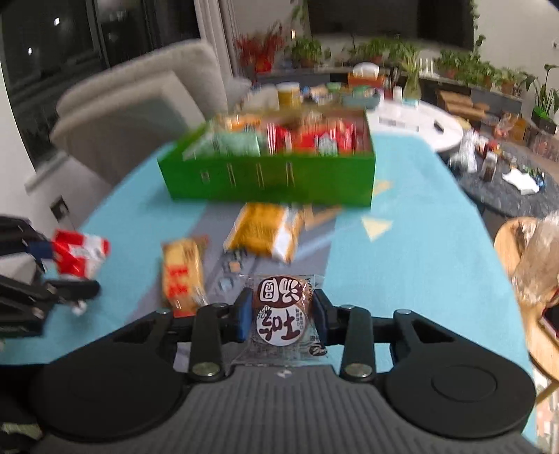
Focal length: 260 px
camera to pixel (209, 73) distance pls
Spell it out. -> fifty-five centimetres
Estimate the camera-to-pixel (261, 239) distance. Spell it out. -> twenty-six centimetres
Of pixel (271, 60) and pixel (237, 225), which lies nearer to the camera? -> pixel (237, 225)
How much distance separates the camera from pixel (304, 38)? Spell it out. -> one hundred eighty-four centimetres
